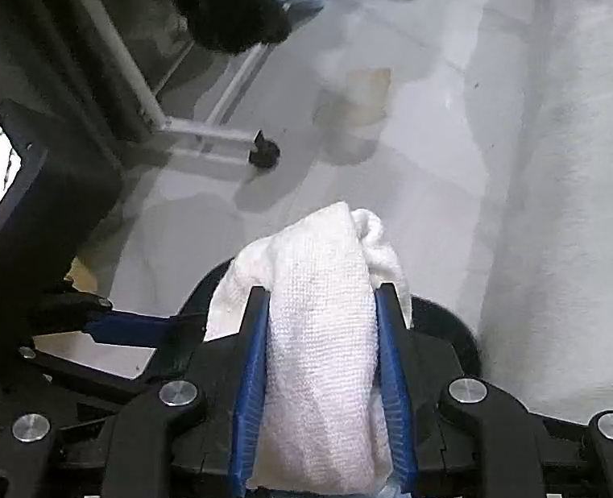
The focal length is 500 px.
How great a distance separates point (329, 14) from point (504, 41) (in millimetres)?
380

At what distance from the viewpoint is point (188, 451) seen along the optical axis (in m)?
0.075

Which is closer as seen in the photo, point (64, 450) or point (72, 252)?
point (64, 450)

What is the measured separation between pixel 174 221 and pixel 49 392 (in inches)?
25.92

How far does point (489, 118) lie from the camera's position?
739mm

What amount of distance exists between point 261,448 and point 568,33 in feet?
1.048

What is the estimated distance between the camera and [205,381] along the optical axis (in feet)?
0.299

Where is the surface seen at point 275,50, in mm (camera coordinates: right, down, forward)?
(-65, -402, 949)

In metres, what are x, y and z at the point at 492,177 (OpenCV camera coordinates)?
(0.273, -0.099, 0.686)

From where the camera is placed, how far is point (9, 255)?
0.385 feet

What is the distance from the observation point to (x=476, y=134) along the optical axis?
2.397ft

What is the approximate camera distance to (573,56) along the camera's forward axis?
264mm

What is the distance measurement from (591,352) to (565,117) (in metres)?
0.148

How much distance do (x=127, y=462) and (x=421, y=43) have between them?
0.933 meters

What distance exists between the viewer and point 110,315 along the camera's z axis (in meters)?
0.234

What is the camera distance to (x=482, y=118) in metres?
0.745

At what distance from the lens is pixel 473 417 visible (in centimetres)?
7.6

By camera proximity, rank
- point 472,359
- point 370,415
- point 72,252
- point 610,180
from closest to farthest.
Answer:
1. point 370,415
2. point 72,252
3. point 610,180
4. point 472,359

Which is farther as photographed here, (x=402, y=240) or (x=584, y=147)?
(x=402, y=240)

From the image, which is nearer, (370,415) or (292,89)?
(370,415)

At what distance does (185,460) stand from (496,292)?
0.238 m

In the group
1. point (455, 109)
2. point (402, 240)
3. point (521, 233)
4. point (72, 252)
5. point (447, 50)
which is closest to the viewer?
point (72, 252)

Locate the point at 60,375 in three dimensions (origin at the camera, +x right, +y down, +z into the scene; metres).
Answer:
(-0.090, 0.050, 0.163)
